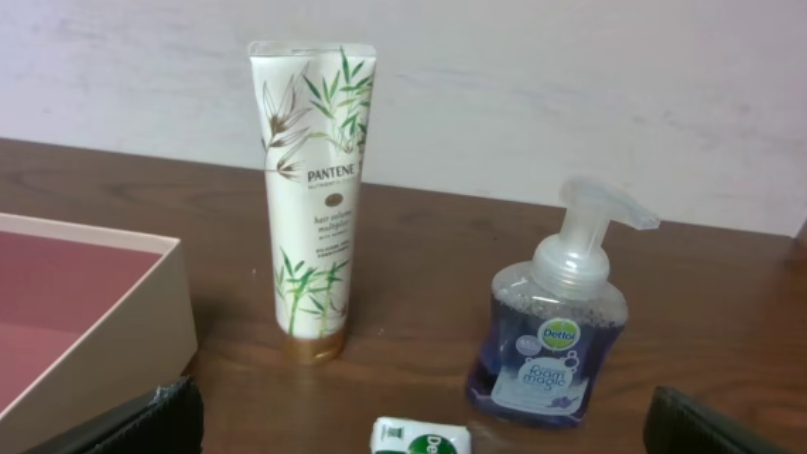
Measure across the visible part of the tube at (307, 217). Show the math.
Real size: about 20.7 cm
Edge pixels: (303, 362), (312, 43)
Apparent size = sqrt((312 - 303)^2 + (362 - 43)^2) = 319 px
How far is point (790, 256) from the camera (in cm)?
58.9
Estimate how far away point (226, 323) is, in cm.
35.2
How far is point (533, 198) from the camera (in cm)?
60.8
